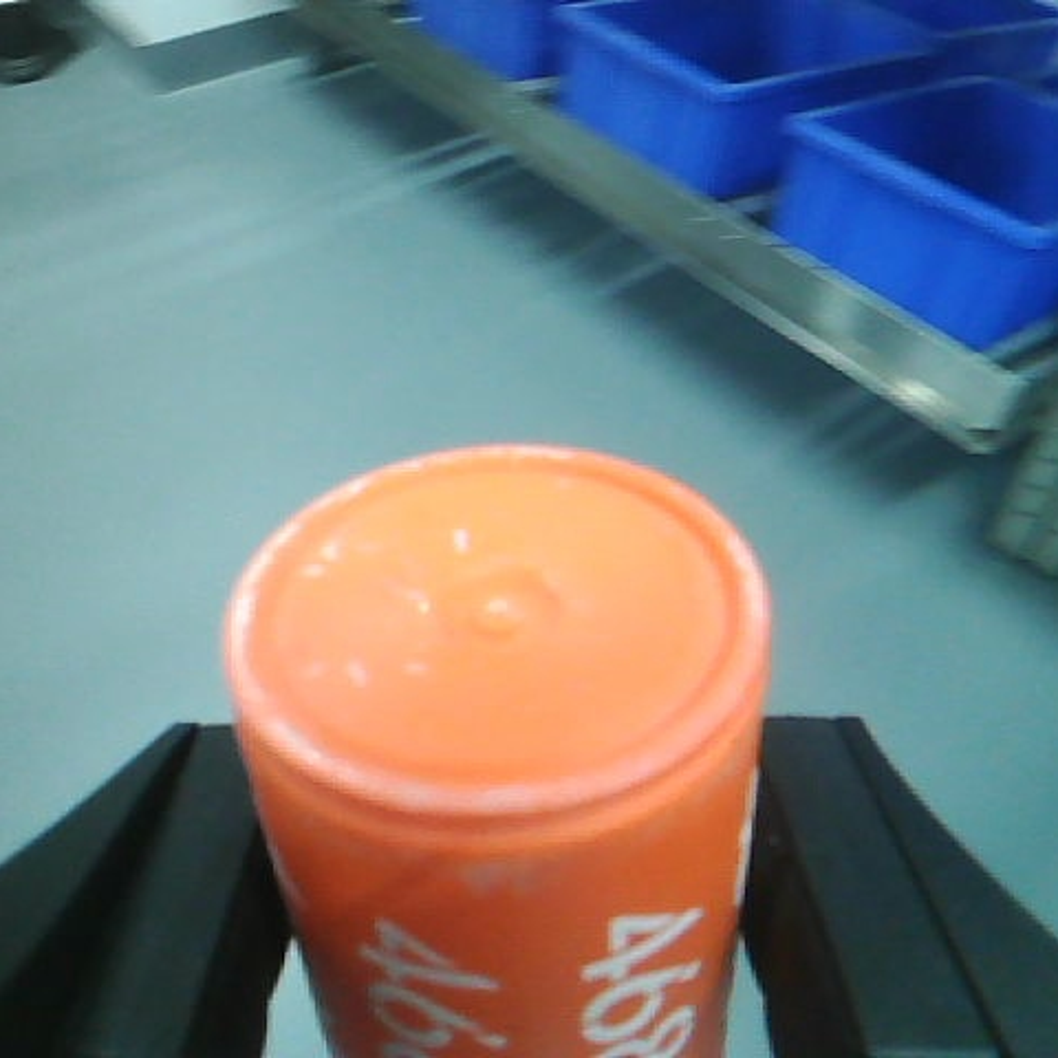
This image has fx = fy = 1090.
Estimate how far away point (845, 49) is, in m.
1.718
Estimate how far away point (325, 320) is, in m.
1.880
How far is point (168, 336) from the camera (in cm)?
183.5
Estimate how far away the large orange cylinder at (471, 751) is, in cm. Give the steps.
Actual span ≈ 4.5 cm
Opposite edges: (241, 751), (759, 751)
Apparent span = 759 - 241 = 518 px
Distance = focal length · actual span / apparent span = 1090 · 4.5 / 518 = 9.5 cm
